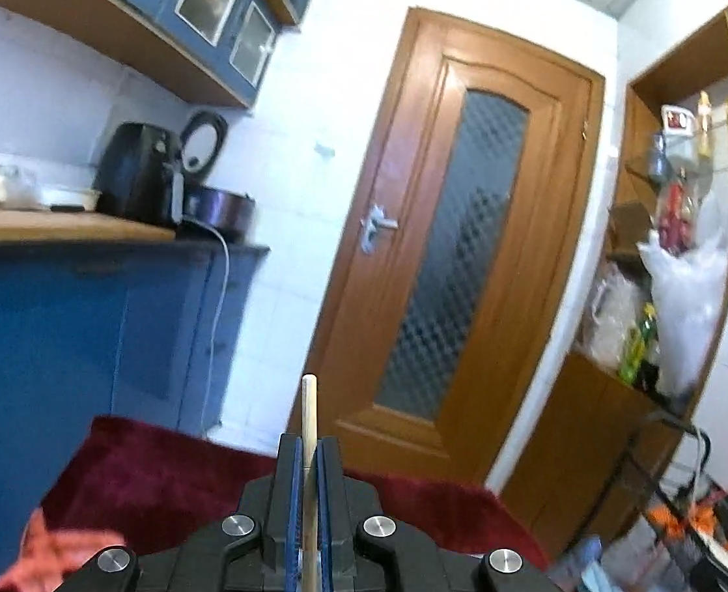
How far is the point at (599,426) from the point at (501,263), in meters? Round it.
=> 0.70
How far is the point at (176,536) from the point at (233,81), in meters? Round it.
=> 1.40
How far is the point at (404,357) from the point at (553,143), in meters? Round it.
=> 1.03
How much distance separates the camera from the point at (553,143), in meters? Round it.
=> 1.37
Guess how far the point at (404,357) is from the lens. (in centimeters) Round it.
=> 150
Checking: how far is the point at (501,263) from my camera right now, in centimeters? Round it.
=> 144
